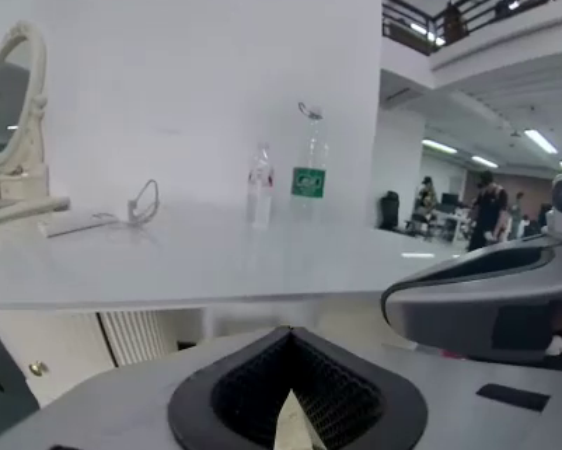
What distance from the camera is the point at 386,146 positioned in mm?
3525

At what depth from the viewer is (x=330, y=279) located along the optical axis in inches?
11.66

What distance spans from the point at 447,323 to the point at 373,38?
104.8 centimetres

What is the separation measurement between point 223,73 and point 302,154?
0.443 m

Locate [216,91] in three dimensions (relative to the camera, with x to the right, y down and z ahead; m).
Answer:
(-0.223, -0.458, 0.646)

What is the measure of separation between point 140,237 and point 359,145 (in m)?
0.771

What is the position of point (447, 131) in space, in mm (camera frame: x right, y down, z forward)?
(3887, -2209, 3956)

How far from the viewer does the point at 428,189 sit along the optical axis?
396.6cm

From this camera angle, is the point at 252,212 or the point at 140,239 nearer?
the point at 140,239

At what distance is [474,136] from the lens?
3.696 meters

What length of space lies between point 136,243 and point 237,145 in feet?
1.598

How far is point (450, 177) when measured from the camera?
4587 millimetres

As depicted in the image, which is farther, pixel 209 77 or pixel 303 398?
pixel 209 77

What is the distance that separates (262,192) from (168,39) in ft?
2.240

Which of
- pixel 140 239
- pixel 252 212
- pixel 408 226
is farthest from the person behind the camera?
pixel 408 226

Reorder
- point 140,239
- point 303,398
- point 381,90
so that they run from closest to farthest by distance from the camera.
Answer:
point 303,398 → point 140,239 → point 381,90

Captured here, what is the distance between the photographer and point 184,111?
649mm

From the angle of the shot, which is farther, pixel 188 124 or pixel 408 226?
pixel 408 226

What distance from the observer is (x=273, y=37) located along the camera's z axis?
2.018ft

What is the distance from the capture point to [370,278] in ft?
1.016

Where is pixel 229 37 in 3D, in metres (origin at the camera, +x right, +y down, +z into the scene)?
(-0.186, -0.663, 0.596)

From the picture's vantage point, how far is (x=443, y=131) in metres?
4.052

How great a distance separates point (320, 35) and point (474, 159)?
6626mm
